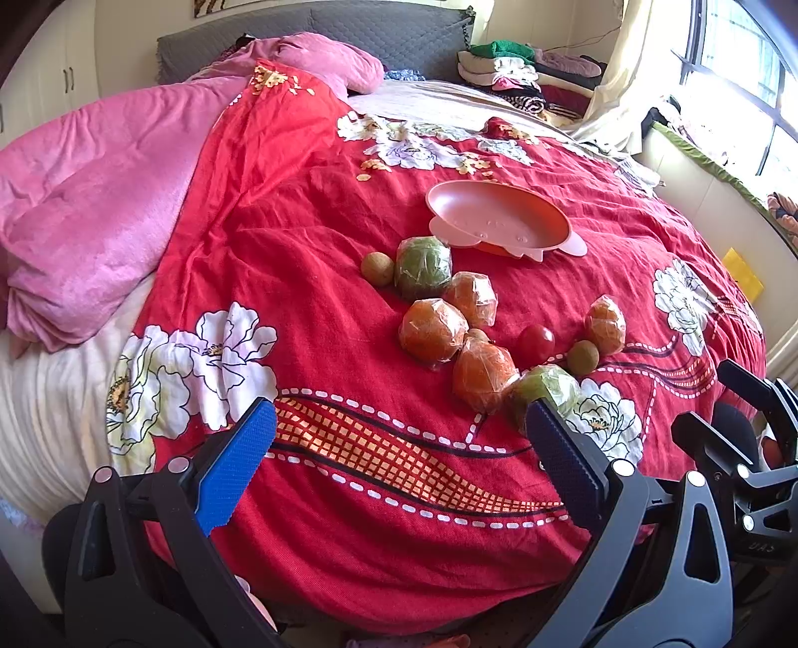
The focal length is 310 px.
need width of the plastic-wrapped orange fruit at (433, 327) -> 1.5 in
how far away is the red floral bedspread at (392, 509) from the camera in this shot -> 5.4 in
